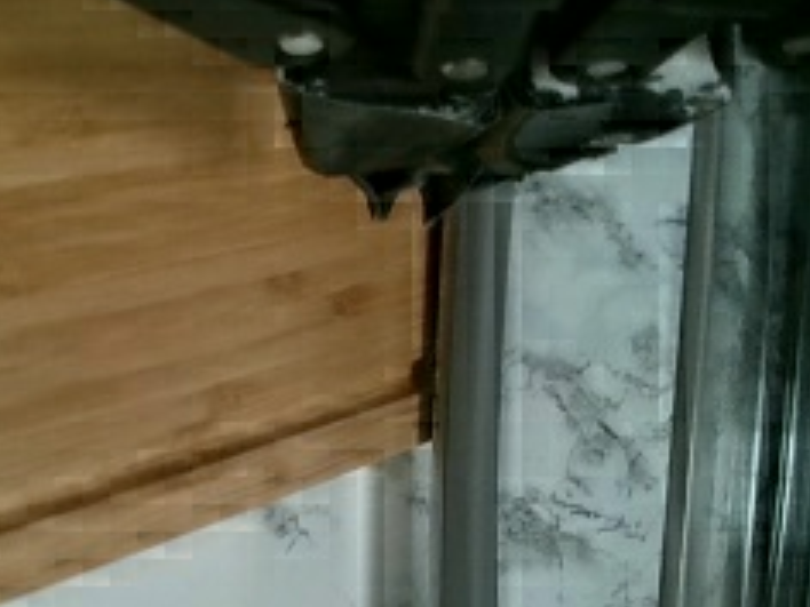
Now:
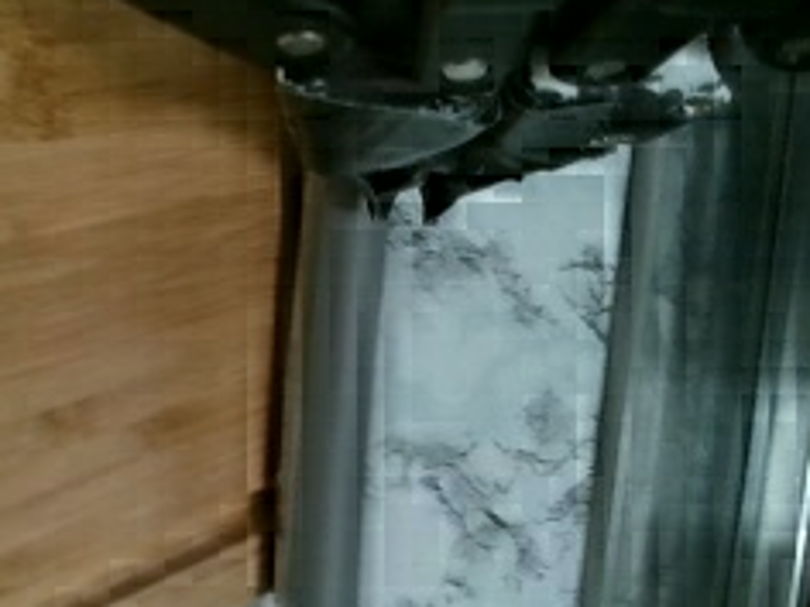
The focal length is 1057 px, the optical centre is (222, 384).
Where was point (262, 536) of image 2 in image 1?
[422, 396]
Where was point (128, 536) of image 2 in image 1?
[326, 379]
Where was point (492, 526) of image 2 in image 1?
[605, 436]
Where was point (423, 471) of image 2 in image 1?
[545, 381]
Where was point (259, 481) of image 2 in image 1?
[419, 352]
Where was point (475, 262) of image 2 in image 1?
[584, 210]
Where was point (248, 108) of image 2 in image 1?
hidden
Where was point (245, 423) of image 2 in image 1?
[409, 305]
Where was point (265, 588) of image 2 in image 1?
[426, 437]
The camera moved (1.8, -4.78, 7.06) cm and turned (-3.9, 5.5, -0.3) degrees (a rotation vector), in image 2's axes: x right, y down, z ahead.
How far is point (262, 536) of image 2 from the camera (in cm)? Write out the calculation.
Same point in image 1: (422, 396)
Lens distortion: small
Without the rotation = (422, 396) rotated by (3.9, -5.5, 0.3) degrees = (319, 325)
Parallax in y = 325 − 536 = -211 px
Pixels from centre = 325 − 384 = -59 px
Depth = (focal length × move down − pixels from centre × move ahead) / parallax = (1057 × (-4.78) − (-59) × 7.06) / (-211) = (-5052.46 − (-416.54)) / (-211) = -4635.92 / (-211) = 22.0 cm
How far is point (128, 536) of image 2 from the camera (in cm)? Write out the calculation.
Same point in image 1: (326, 379)
Lens distortion: small
Without the rotation = (326, 379) rotated by (3.9, -5.5, 0.3) degrees = (225, 307)
Parallax in y = 307 − 536 = -229 px
Pixels from centre = 307 − 384 = -77 px
Depth = (focal length × move down − pixels from centre × move ahead) / parallax = (1057 × (-4.78) − (-77) × 7.06) / (-229) = (-5052.46 − (-543.62)) / (-229) = -4508.84 / (-229) = 19.7 cm
